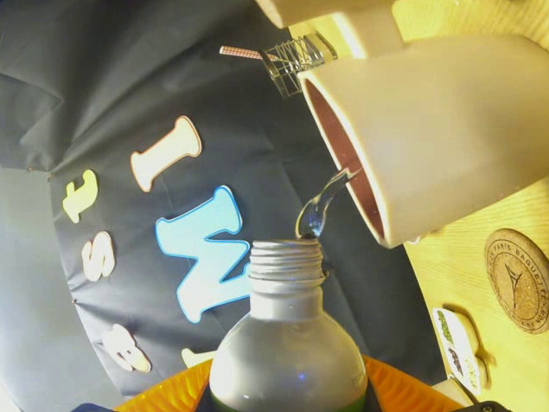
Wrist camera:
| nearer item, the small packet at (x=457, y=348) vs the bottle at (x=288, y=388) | bottle |
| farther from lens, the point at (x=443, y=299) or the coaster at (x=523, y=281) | point at (x=443, y=299) |
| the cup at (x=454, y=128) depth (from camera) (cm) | 5 |
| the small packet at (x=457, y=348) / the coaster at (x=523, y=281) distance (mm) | 209 |
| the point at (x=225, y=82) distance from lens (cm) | 80 |
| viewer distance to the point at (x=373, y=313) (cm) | 57 |
